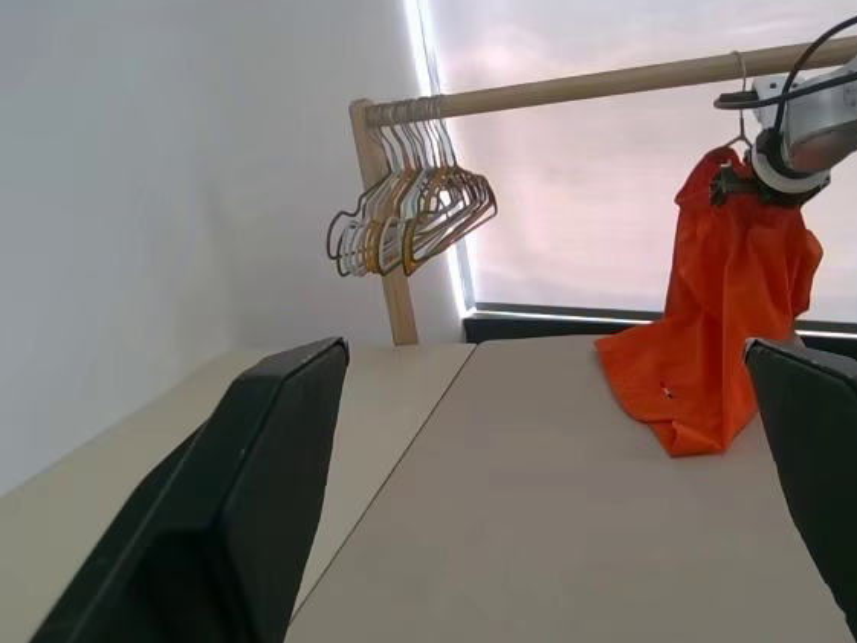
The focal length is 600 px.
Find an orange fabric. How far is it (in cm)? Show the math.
Position in the image: (744, 257)
Endpoints: (649, 424), (769, 206)
Apparent size = √((769 − 649)² + (424 − 206)²) = 249 px
Real size ≈ 23.4 cm
Distance = focal length × real size / apparent size = 600 × 23.4 / 249 = 56.4 cm
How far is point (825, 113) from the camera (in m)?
0.445
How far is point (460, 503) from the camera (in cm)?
47.9
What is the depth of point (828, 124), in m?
0.442
